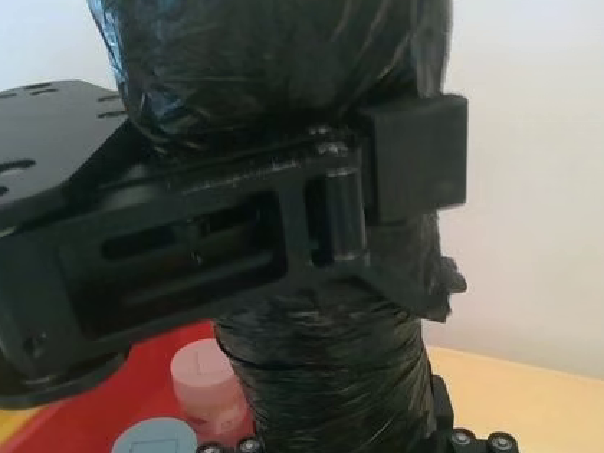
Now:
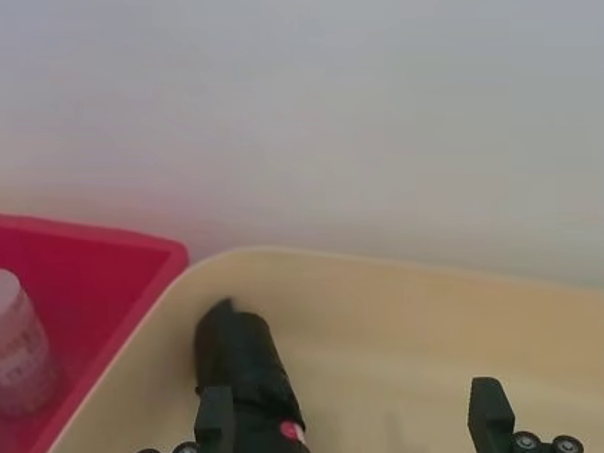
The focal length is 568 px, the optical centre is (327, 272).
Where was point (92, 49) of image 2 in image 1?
hidden
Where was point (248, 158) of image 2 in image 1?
hidden
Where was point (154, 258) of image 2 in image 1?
hidden
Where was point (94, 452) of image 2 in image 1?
out of view
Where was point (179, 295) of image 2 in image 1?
hidden
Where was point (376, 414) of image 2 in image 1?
out of view
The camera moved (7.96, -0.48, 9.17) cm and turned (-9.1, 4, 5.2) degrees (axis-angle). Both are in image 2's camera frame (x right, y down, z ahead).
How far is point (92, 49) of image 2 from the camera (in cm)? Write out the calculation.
Match in image 1: hidden, so can't triangulate
Depth ≈ 34.8 cm
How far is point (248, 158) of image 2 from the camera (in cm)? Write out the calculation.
Match in image 1: hidden, so can't triangulate
Depth ≈ 37.5 cm
